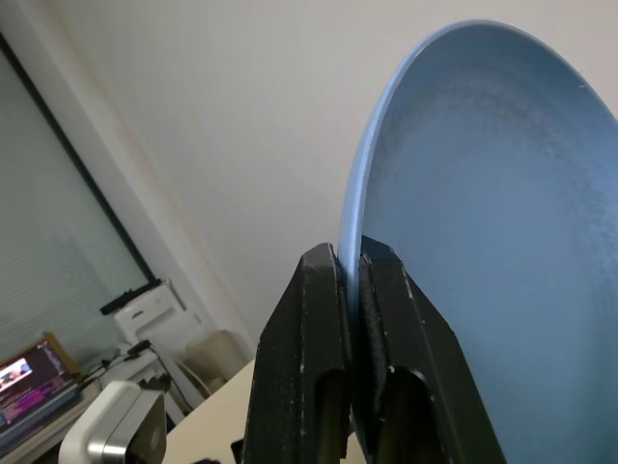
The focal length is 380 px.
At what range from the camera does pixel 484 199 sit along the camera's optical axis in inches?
6.00

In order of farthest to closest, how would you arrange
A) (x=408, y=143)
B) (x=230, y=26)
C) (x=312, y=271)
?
(x=230, y=26)
(x=408, y=143)
(x=312, y=271)

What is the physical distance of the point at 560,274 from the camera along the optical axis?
168mm

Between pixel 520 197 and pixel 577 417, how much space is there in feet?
0.29

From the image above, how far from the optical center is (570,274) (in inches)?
6.71

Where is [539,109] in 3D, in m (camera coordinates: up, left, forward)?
(0.054, -0.105, 0.169)

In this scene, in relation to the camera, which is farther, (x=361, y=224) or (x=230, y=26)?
(x=230, y=26)

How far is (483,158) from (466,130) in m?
0.01

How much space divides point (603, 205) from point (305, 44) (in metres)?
0.72

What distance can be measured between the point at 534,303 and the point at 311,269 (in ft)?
0.41

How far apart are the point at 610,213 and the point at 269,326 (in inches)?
7.57

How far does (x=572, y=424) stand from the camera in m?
0.14

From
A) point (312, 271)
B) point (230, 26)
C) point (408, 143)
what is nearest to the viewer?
point (312, 271)

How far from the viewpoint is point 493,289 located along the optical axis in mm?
144

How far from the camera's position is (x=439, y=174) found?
139 mm

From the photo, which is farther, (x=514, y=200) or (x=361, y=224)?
(x=514, y=200)

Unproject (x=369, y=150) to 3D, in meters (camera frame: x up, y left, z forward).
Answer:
(0.019, -0.015, 0.087)

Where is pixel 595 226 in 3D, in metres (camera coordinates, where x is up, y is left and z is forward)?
(0.002, -0.140, 0.181)

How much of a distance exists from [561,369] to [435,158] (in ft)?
0.33

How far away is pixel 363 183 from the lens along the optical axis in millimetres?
84

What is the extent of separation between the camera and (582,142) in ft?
0.58

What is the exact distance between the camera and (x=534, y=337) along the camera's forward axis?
0.493ft

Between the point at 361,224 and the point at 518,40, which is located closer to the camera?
the point at 361,224
